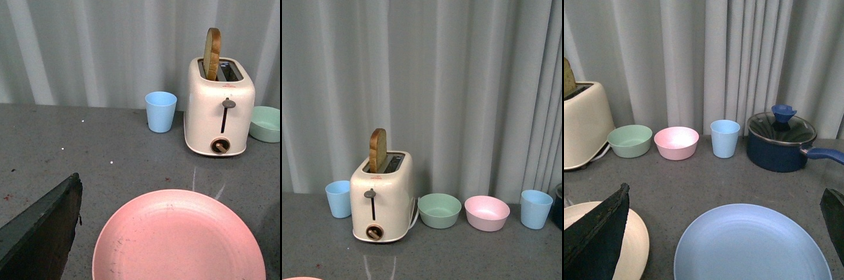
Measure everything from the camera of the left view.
Please estimate the fingertips' distance from the pink plate at (x=177, y=237).
a. 2.8 in b. 1.3 in c. 6.1 in d. 13.1 in
Answer: d
